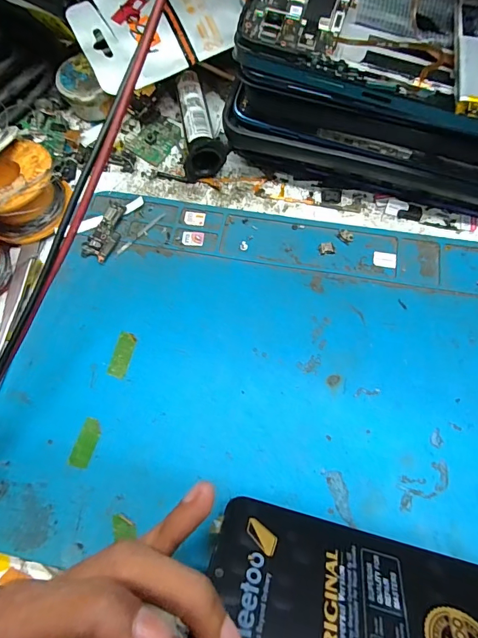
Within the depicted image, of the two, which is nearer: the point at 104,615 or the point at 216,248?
the point at 104,615

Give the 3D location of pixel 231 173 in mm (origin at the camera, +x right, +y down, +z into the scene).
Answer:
(-5, -93, 251)

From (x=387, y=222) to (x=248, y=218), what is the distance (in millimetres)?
83

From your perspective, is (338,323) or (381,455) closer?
(381,455)

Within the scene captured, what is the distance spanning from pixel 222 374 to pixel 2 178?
16.2cm

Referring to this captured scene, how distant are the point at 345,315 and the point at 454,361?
6.0cm

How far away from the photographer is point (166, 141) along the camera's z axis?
0.260m

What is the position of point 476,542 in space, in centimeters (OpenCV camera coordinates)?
(10.5, 9.8, 17.4)

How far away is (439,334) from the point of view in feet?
0.681

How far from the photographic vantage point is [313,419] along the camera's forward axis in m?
0.194

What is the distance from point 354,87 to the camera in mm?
176

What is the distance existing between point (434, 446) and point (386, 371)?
0.041m

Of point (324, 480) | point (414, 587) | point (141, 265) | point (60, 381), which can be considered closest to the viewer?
point (414, 587)

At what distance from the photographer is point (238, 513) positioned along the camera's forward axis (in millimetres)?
171

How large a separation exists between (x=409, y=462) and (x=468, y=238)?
13.3cm

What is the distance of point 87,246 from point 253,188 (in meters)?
0.106

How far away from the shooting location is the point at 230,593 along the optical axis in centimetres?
14.3

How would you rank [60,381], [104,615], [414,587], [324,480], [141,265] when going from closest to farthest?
[104,615] < [414,587] < [324,480] < [60,381] < [141,265]

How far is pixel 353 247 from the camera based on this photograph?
0.227 m

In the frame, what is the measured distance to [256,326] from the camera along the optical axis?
0.213 metres

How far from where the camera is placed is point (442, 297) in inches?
8.46

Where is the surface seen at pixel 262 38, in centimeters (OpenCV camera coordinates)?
(1.0, -12.2, 17.2)
